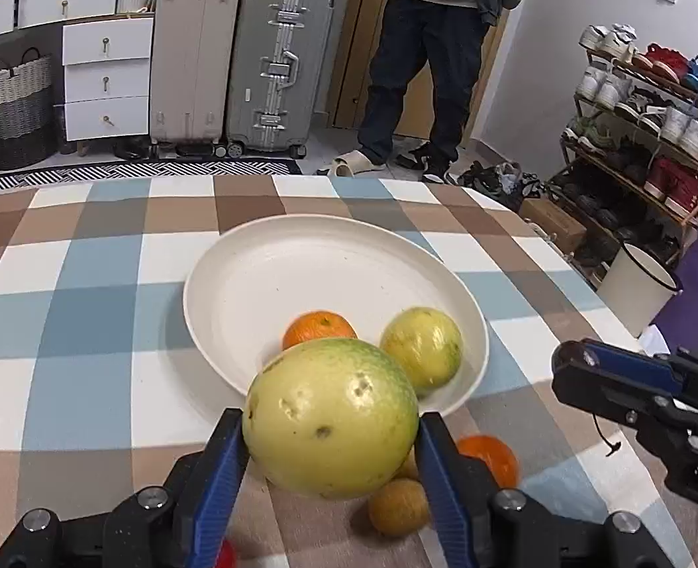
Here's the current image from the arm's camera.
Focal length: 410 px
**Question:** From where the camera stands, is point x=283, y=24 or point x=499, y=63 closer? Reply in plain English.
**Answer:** Closer: point x=283, y=24

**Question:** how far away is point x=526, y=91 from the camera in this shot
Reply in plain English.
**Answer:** Its depth is about 227cm.

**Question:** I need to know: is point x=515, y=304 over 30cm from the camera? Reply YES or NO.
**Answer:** YES

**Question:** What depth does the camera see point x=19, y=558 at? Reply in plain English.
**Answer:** Somewhere near 4cm.

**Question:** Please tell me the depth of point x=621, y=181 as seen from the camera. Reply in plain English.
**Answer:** Somewhere near 147cm.

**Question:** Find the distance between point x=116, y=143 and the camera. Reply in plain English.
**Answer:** Maybe 161cm.

